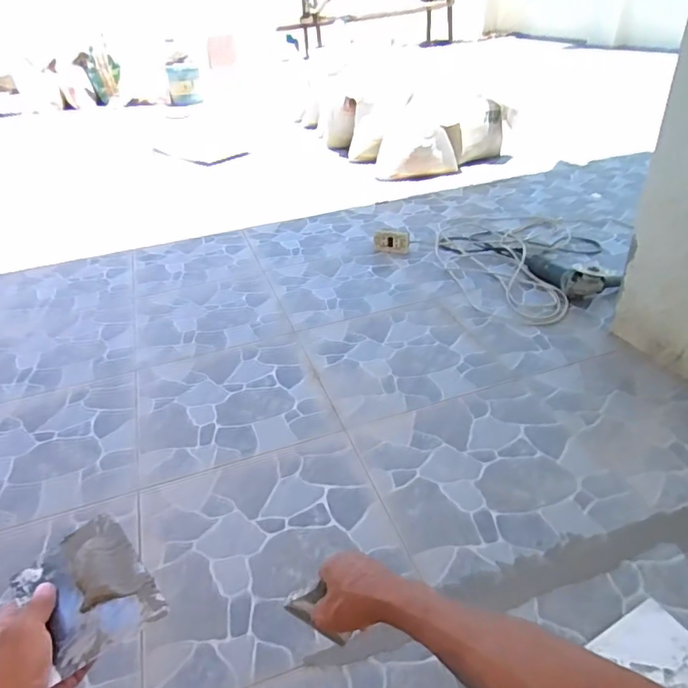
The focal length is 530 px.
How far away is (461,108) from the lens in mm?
2316

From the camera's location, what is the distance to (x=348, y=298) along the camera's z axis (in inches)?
59.33

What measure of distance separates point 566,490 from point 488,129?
6.279ft

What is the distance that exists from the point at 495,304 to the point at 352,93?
5.473ft

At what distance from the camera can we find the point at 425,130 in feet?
7.326

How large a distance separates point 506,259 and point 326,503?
101.8cm

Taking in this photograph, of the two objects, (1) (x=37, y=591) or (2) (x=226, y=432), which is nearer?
(1) (x=37, y=591)

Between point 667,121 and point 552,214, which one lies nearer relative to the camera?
point 667,121

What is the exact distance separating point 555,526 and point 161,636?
0.613m

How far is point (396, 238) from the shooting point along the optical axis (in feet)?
5.602

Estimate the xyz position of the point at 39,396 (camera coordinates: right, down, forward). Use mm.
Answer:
(-700, 121, 1215)

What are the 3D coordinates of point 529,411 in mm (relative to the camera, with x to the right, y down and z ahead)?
(377, 137, 1069)

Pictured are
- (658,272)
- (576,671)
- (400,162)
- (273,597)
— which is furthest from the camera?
(400,162)

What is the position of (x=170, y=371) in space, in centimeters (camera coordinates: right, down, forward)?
(-41.4, 6.5, 126.0)

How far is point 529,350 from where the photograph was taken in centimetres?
124.2

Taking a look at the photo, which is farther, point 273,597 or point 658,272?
point 658,272

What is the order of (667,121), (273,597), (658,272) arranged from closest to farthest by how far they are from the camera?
(273,597)
(667,121)
(658,272)

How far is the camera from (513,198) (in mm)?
2029

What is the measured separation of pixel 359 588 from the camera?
19.30 inches

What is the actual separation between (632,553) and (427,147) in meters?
1.828

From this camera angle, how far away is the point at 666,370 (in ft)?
3.735

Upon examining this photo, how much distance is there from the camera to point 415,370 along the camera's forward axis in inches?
47.52

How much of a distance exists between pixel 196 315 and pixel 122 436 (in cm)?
47.8
